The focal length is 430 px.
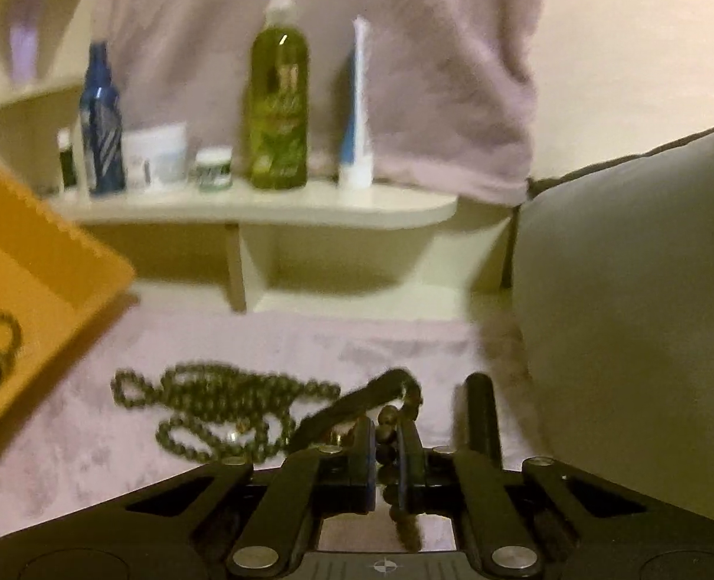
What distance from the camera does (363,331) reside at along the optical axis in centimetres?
34.1

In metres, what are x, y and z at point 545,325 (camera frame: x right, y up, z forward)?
(0.119, -0.021, 0.263)

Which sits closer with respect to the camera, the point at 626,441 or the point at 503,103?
the point at 626,441

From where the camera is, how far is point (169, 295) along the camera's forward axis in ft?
1.307

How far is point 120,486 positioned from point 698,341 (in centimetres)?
28.4

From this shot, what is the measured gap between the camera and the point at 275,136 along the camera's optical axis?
0.325m

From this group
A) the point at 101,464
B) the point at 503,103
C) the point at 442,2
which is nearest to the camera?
the point at 101,464

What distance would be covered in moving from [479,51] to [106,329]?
379mm

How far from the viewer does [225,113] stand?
0.365 metres

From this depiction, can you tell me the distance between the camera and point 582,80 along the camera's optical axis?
339 millimetres

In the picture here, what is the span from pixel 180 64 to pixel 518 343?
380 mm

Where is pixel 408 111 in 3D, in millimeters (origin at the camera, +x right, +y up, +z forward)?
(41, 147, 344)

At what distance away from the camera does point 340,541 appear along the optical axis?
0.587 ft

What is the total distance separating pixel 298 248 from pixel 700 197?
1.123 feet

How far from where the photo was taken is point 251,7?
0.318 meters

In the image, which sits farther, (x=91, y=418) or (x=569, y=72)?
(x=569, y=72)

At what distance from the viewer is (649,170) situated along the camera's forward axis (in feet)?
0.647

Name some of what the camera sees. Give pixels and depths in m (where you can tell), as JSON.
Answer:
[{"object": "black cylinder", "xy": [480, 412], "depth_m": 0.237}, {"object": "towel", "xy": [415, 64], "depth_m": 0.325}, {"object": "mauve cloth", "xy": [89, 447], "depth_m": 0.219}, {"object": "tray", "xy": [61, 246], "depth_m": 0.336}, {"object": "black strap", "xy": [362, 400]}, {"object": "brown bead strand", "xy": [406, 524]}]
